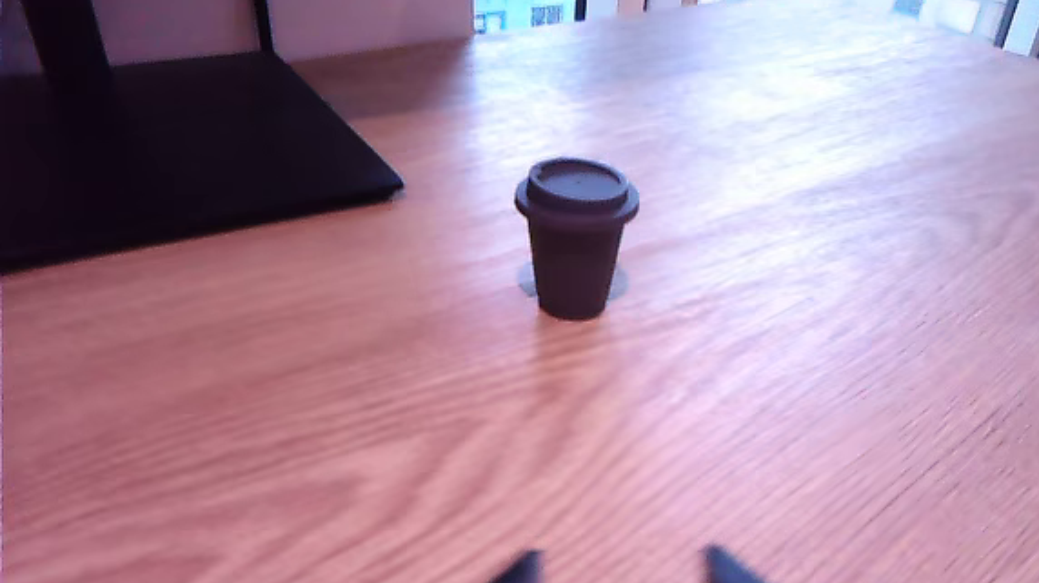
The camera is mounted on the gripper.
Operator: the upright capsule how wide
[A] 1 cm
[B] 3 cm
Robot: B
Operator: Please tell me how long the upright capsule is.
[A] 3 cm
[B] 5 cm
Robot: B
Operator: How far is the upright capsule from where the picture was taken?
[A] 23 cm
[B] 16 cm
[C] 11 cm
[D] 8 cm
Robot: A
